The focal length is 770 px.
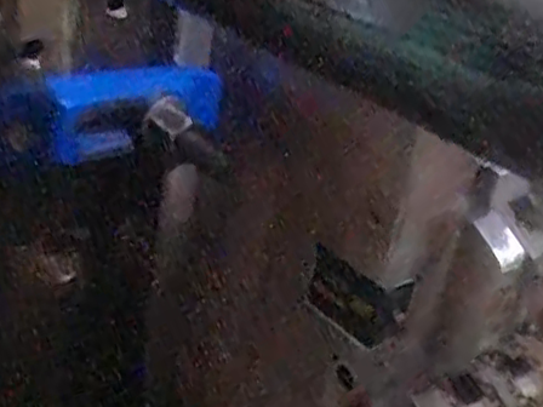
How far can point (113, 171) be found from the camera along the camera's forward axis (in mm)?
433

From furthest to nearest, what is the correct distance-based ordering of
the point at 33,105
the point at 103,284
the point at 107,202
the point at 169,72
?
1. the point at 103,284
2. the point at 107,202
3. the point at 169,72
4. the point at 33,105

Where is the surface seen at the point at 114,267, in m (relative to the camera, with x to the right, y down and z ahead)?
(-0.108, 0.044, 0.522)

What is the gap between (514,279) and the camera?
16.44 inches

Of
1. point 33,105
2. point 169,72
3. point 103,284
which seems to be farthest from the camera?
point 103,284

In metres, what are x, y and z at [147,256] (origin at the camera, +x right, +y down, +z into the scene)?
(-0.086, 0.036, 0.526)

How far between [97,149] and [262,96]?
10.0 centimetres

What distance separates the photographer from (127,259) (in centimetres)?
51.9

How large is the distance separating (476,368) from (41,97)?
0.314 m

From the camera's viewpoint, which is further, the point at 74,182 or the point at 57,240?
the point at 57,240

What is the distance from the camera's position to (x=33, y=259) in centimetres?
48.2

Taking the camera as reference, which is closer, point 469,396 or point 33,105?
point 33,105

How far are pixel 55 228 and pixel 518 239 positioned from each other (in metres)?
0.269

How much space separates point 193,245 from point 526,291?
21.8cm

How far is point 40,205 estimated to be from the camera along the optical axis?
44.0 cm

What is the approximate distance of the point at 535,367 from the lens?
1.665 feet

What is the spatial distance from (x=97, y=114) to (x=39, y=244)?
0.121m

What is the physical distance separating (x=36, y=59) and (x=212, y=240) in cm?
17.3

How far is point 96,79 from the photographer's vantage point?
1.258ft

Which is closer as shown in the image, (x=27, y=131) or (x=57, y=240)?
(x=27, y=131)

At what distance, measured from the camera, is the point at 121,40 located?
0.466 metres

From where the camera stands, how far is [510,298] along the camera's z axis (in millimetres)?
421

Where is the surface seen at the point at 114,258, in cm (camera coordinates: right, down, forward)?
(-10.6, 3.7, 51.6)
